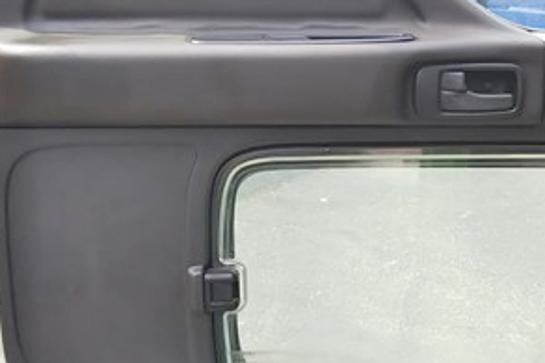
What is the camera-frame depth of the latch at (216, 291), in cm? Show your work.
Edges: (190, 281), (246, 281)
Physical size parallel to the image plane ~ 7.0 cm
Apparent size = 246 - 190 = 56 px
Focal length ~ 1030 px
Depth = focal length * physical size / apparent size = 1030 * 7.0 / 56 = 128.8 cm
